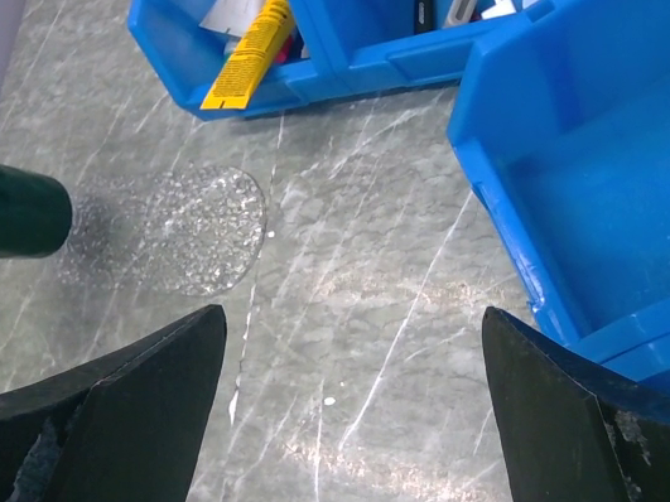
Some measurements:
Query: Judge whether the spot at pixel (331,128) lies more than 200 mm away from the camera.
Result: Yes
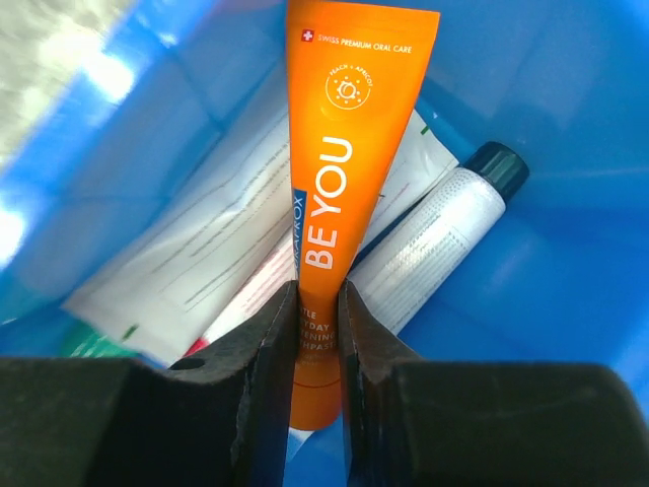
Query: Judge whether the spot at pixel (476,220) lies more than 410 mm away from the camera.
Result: No
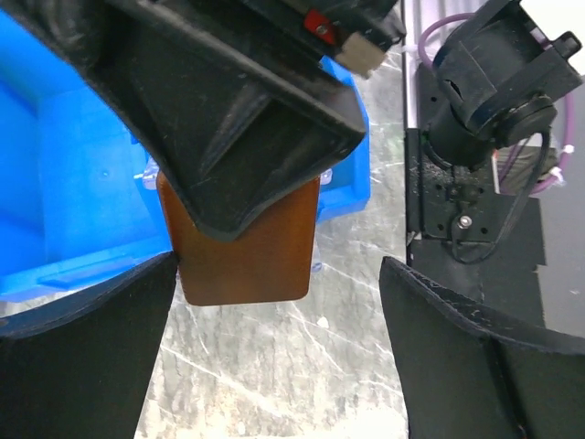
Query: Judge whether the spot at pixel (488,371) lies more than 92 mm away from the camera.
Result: No
